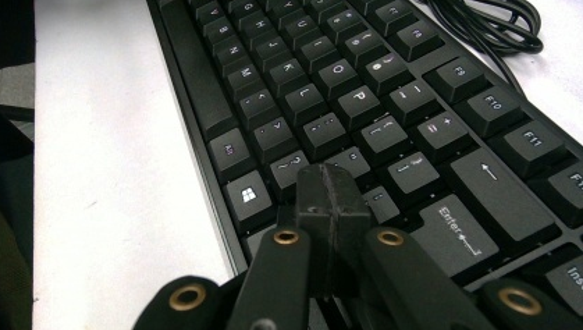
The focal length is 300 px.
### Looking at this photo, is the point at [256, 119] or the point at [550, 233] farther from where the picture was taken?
The point at [256, 119].

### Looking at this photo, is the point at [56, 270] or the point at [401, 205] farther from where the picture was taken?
The point at [56, 270].

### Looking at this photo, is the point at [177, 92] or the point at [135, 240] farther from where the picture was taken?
The point at [177, 92].

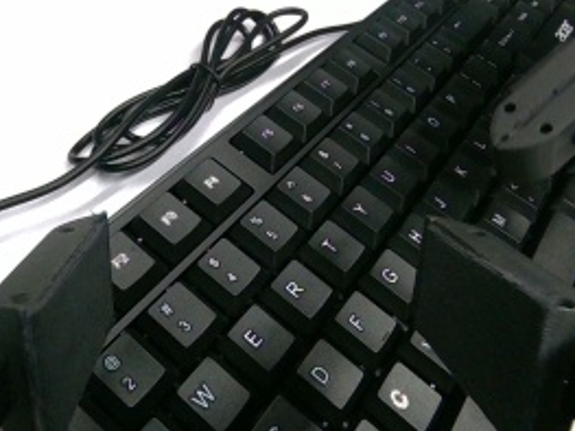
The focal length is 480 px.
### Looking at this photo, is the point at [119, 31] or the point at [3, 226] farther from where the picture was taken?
The point at [119, 31].

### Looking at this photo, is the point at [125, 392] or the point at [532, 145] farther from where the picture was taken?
The point at [532, 145].

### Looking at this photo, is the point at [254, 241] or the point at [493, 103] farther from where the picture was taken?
The point at [493, 103].

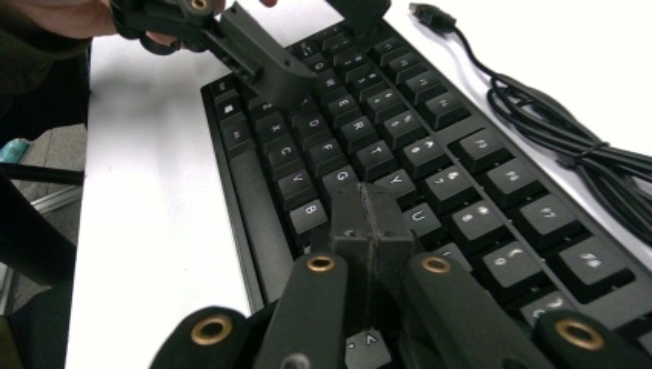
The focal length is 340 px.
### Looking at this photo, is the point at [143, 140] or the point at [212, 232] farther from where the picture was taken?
The point at [143, 140].

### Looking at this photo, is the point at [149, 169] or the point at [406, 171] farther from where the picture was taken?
The point at [149, 169].

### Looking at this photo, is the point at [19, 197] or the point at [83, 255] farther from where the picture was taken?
The point at [19, 197].

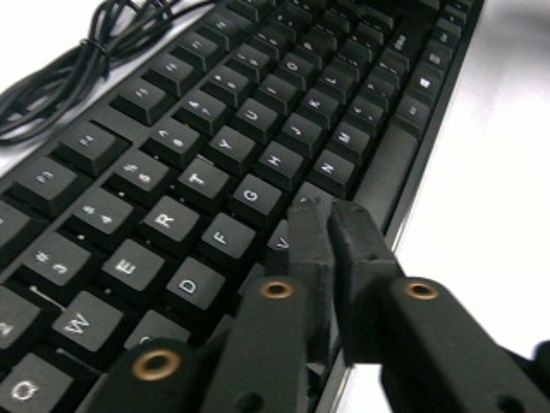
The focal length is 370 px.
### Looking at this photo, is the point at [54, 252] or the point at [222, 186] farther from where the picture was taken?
The point at [222, 186].

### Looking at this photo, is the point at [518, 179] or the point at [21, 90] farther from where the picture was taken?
The point at [518, 179].

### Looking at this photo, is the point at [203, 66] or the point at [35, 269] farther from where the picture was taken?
The point at [203, 66].

